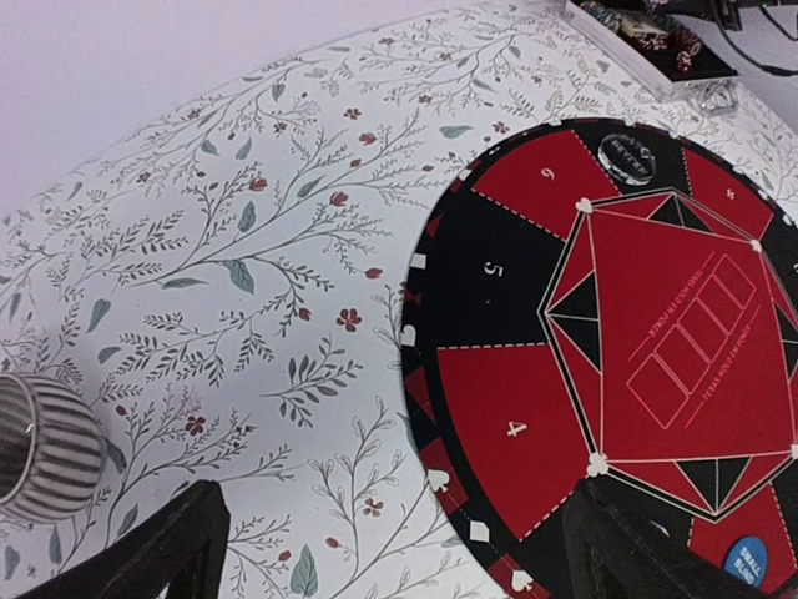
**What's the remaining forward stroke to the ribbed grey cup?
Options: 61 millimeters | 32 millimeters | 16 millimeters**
61 millimeters

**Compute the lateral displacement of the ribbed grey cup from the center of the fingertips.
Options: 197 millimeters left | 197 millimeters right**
197 millimeters left

